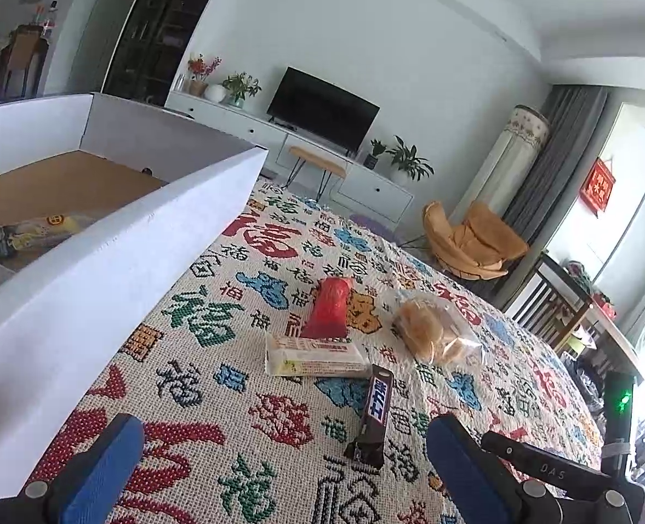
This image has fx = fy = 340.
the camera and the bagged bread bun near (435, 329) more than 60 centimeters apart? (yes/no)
no

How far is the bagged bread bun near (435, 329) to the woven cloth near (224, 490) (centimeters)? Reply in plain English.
The Euclidean distance from the bagged bread bun near (435, 329) to the woven cloth near (224, 490) measures 27.8 centimeters.

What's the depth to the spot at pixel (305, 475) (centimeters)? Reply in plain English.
The spot at pixel (305, 475) has a depth from the camera of 18.3 centimeters.

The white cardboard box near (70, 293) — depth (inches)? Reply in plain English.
From the viewpoint of this photo, the white cardboard box near (70, 293) is 4.2 inches away.

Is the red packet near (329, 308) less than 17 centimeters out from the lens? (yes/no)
no

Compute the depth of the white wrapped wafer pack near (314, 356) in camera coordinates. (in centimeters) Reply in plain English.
The distance from the camera to the white wrapped wafer pack near (314, 356) is 26.8 centimeters.

